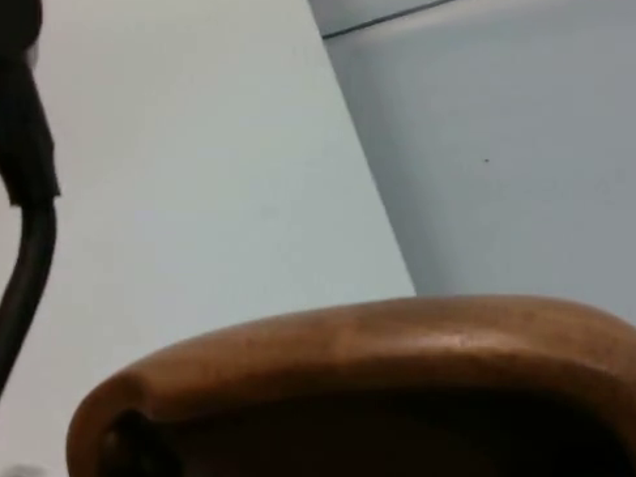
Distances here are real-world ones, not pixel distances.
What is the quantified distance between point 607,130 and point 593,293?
0.399ft

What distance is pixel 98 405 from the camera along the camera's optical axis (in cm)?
12.8

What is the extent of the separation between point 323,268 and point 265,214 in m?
0.062

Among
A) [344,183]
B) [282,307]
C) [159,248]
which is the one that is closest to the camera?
[159,248]

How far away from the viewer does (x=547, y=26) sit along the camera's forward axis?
0.476m

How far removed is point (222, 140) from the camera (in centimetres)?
48.1

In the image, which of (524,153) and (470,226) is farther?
(470,226)

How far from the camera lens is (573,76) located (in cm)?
48.0

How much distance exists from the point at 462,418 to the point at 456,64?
440mm

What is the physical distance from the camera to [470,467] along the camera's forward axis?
122mm

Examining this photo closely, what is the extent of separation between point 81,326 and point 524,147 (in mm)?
301

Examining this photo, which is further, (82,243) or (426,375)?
(82,243)

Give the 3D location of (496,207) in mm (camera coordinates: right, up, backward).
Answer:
(127, 22, -564)

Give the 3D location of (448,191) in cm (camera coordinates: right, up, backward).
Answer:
(9.6, 3.5, -58.5)

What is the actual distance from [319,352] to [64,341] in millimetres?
315

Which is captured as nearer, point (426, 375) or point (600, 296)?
point (426, 375)

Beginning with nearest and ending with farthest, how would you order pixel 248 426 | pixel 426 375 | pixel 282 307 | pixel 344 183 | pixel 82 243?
pixel 426 375
pixel 248 426
pixel 82 243
pixel 282 307
pixel 344 183

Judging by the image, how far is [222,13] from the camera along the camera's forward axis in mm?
488

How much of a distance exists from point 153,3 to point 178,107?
5.7 cm

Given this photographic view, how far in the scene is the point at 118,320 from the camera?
1.377ft

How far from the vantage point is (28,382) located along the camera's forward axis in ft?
1.251

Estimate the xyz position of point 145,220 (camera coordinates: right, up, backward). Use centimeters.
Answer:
(-9.3, 1.0, -43.7)

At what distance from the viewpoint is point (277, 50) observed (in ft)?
1.710
